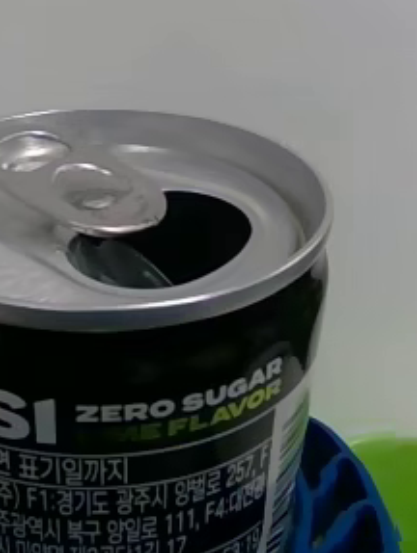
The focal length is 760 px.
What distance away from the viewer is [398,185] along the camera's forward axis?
1.117 ft

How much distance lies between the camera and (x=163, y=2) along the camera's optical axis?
23.1 centimetres

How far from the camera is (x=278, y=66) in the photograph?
0.271 metres

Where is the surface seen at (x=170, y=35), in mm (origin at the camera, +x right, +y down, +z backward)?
(-12, -77, -237)

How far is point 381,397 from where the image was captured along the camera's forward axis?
397mm

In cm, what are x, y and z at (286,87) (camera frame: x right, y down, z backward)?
(2.9, -7.0, -27.7)

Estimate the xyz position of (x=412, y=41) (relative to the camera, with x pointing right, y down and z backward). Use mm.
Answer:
(83, -97, -313)

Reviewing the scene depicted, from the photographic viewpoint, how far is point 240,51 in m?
0.257

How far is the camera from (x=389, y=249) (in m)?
0.354

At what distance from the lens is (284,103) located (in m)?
0.279

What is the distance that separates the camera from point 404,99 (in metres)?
0.322

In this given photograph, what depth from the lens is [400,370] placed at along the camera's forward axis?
39.9 centimetres
